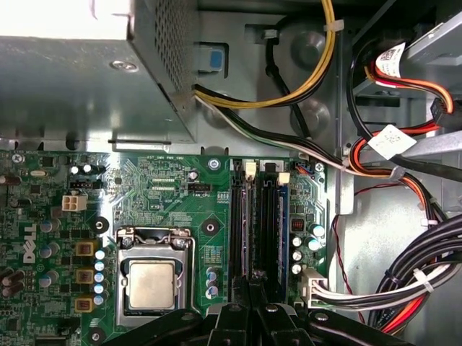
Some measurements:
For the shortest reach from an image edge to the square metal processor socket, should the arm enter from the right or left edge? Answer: Left.
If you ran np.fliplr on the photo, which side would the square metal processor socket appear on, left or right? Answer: Right.
